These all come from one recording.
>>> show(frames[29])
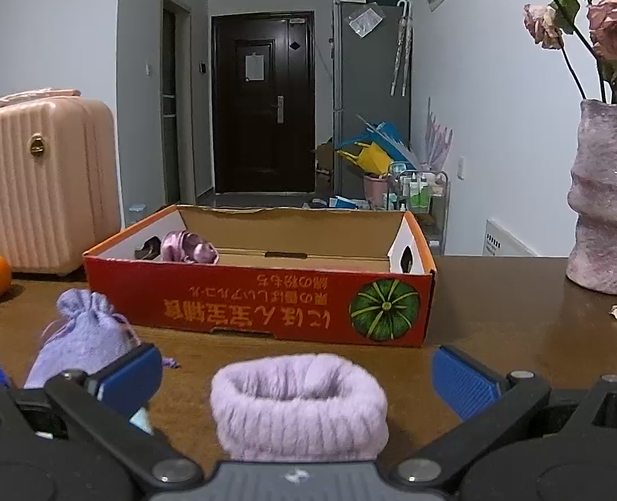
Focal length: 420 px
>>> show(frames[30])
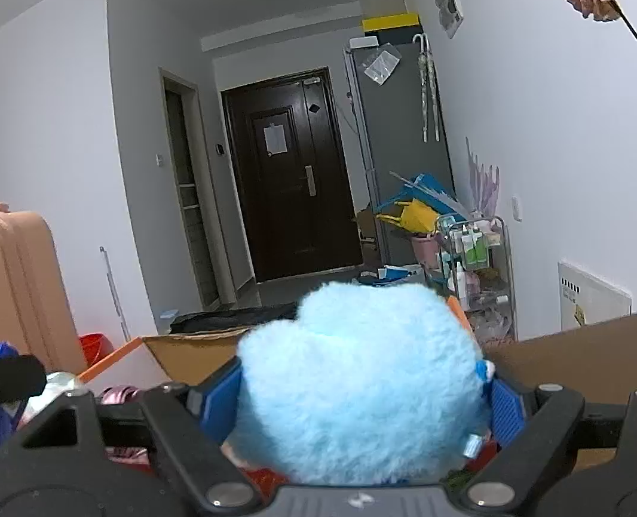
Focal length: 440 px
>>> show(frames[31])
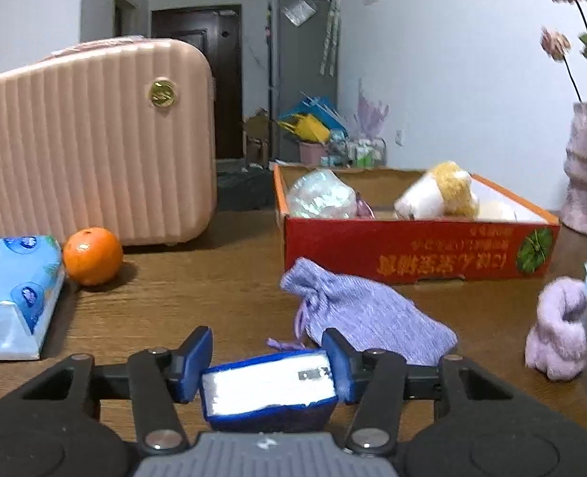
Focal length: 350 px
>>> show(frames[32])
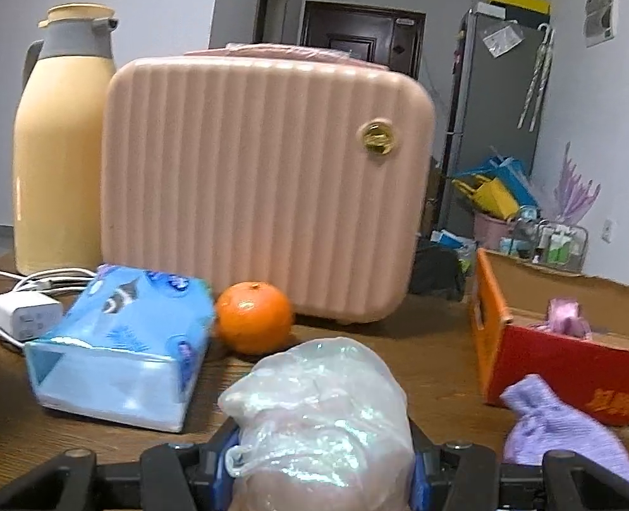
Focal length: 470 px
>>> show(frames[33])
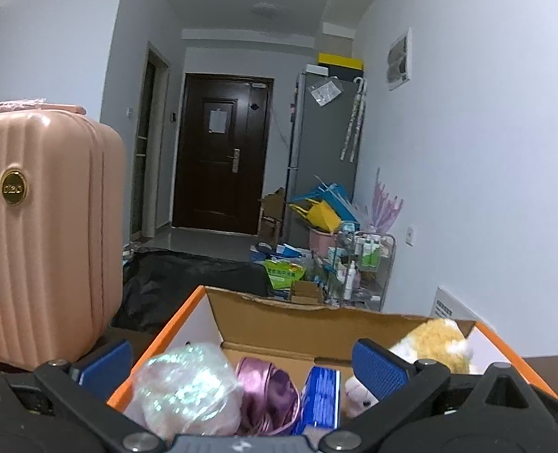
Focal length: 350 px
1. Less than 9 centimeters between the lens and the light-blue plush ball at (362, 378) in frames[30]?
No
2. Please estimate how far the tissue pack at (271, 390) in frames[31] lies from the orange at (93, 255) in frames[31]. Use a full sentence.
The distance of the tissue pack at (271, 390) in frames[31] from the orange at (93, 255) in frames[31] is about 26.1 centimeters.
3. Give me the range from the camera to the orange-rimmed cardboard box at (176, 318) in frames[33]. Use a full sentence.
The orange-rimmed cardboard box at (176, 318) in frames[33] sits 27.3 centimeters from the camera.
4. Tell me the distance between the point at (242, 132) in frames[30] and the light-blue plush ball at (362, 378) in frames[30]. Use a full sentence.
The point at (242, 132) in frames[30] and the light-blue plush ball at (362, 378) in frames[30] sit about 482.0 centimeters from each other.
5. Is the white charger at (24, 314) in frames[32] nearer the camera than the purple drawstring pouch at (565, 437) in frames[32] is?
No
